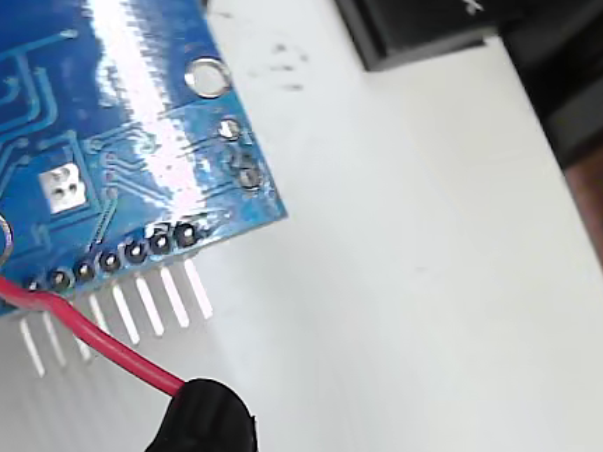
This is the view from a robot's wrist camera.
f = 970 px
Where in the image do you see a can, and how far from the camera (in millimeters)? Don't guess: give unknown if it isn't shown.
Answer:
unknown
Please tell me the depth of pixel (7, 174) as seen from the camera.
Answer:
177mm
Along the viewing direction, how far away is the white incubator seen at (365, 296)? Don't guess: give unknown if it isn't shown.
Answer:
unknown
